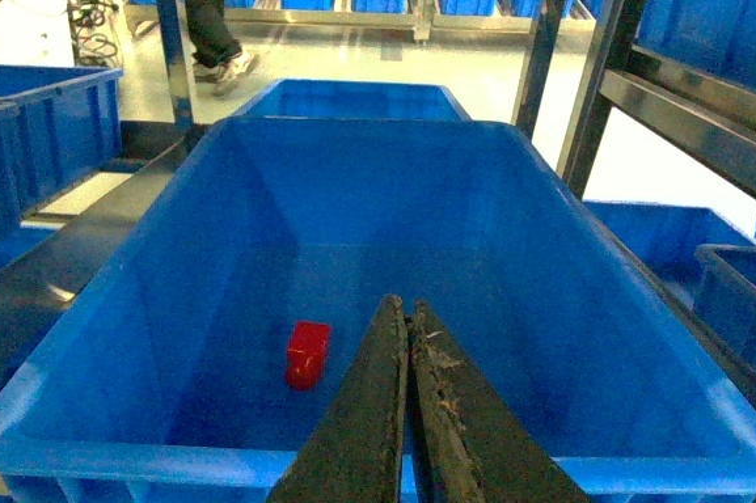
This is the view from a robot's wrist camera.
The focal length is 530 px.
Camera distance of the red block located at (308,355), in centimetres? 42.6 cm.
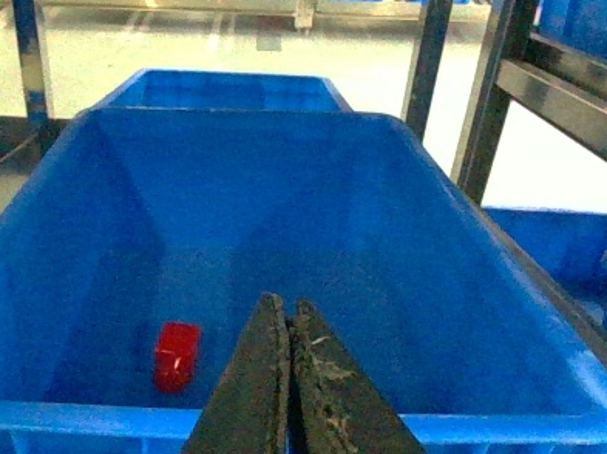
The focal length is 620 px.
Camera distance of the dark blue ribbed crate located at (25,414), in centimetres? 25.0 cm.
